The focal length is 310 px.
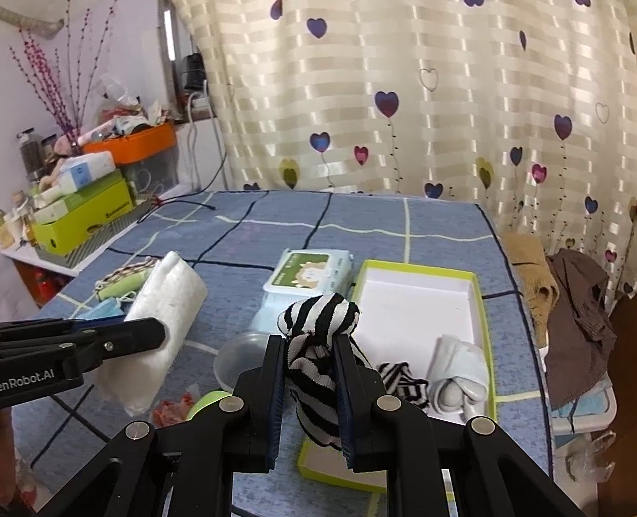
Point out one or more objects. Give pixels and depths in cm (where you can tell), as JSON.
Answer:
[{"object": "green-rimmed white box", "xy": [416, 305], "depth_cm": 37.5}, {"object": "clear plastic bowl", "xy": [239, 357]}, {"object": "black-and-white striped sock", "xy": [318, 350], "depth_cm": 11.4}, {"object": "rolled white sock", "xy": [456, 370], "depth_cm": 23.8}]

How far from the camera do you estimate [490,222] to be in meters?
0.528

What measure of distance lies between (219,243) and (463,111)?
1.942 feet

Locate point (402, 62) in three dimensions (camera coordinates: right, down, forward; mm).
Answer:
(185, -422, 550)

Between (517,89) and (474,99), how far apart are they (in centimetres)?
10.7

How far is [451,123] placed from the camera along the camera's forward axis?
601mm

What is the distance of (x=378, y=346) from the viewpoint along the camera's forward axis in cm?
32.4

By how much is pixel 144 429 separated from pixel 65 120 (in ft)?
3.933

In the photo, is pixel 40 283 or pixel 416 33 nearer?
pixel 416 33

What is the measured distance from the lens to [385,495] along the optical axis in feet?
0.619

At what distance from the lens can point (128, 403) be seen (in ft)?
0.457

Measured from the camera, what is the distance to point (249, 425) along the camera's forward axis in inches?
2.81

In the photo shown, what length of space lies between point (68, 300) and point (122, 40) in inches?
33.19

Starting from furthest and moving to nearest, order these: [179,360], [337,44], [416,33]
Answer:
1. [337,44]
2. [416,33]
3. [179,360]

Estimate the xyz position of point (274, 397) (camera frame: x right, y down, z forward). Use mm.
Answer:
(-13, 40, 82)

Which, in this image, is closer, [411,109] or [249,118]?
[411,109]

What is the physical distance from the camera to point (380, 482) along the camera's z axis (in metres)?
0.196

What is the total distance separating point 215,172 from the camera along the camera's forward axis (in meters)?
0.877
